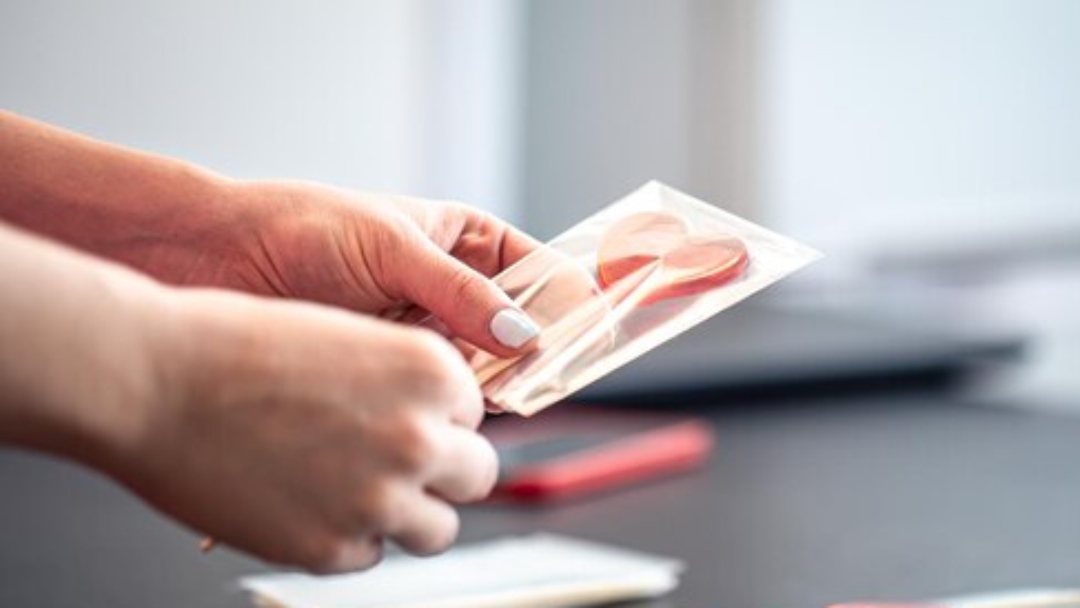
Input: What's the distance between the folded napkin at column 469, row 589 and the packaged lollipop at column 628, row 289?
A) 9.2 cm
B) 15.0 cm
C) 24.3 cm
Output: B
Input: How far is the folded napkin from where the picture was taken?
A) 314.1 cm
B) 178.6 cm
C) 552.2 cm
D) 101.6 cm
Output: D
